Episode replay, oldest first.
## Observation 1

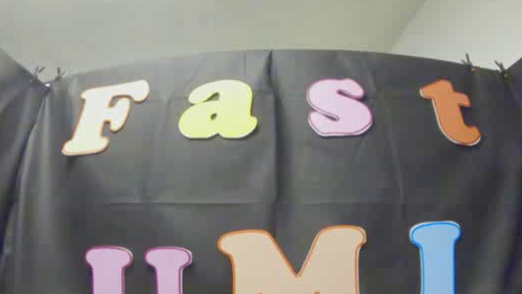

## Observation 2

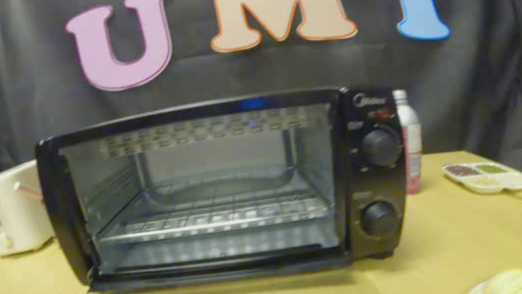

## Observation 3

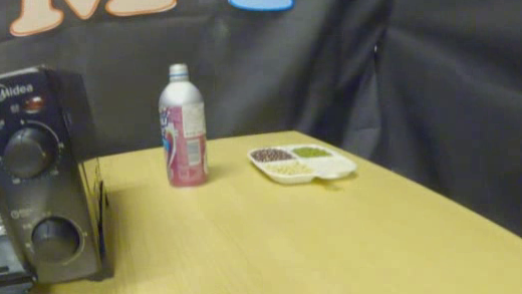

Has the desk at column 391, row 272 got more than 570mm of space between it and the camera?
Nope
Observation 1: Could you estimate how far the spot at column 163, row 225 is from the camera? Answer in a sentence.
I'd estimate 745mm.
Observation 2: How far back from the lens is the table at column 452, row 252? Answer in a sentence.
The table at column 452, row 252 sits about 323mm away.
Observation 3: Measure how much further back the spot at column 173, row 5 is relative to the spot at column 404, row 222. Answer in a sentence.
My estimate is 275mm.
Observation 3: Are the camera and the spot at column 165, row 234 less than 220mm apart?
Nope
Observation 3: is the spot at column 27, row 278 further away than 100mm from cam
Yep
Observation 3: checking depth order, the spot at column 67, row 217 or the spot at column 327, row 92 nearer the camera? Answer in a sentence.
The spot at column 67, row 217 is nearer.
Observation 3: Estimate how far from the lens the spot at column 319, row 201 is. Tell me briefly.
427mm, roughly.
